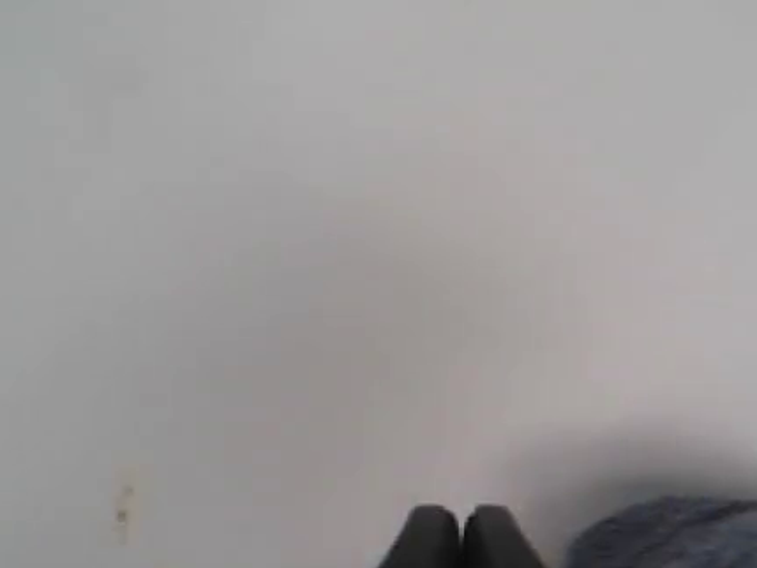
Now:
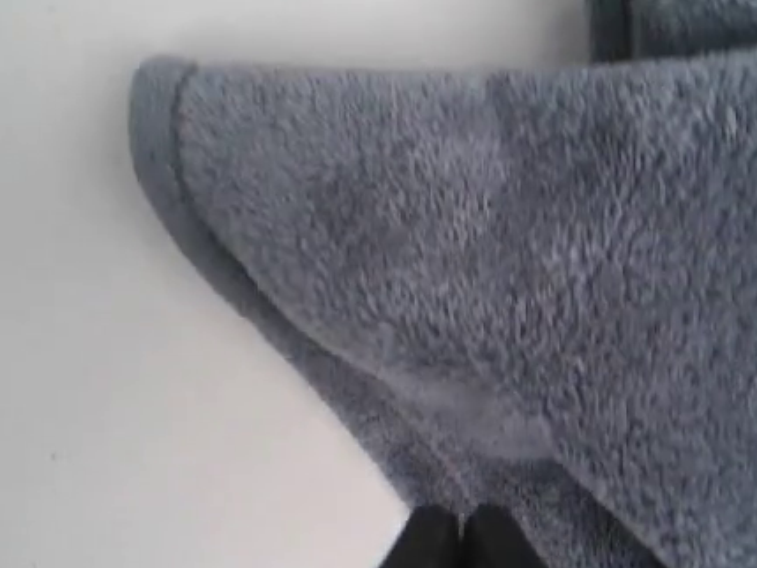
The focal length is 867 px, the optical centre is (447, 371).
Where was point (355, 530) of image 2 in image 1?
out of view
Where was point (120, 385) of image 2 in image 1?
out of view
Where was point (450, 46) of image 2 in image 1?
out of view
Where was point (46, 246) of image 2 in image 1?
out of view
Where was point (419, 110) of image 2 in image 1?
out of view
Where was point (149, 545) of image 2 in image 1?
out of view
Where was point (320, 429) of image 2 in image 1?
out of view
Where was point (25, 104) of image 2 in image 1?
out of view
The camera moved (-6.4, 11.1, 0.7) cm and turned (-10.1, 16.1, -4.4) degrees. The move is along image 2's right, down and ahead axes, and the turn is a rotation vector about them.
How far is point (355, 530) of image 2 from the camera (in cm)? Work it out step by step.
Same point in image 1: out of view, so can't triangulate
Estimated depth ≈ 26.0 cm
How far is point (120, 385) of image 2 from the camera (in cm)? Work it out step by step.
Same point in image 1: out of view, so can't triangulate
Estimated depth ≈ 26.5 cm
